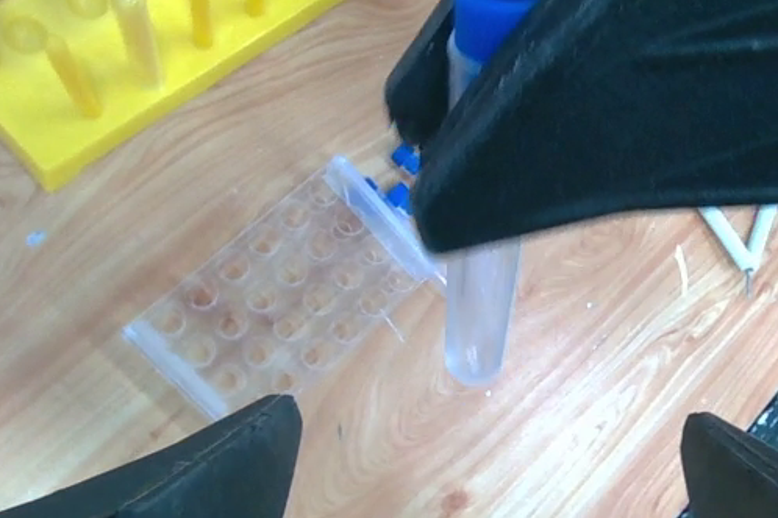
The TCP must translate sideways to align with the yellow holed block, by 209 mm left.
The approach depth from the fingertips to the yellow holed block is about 182 mm.
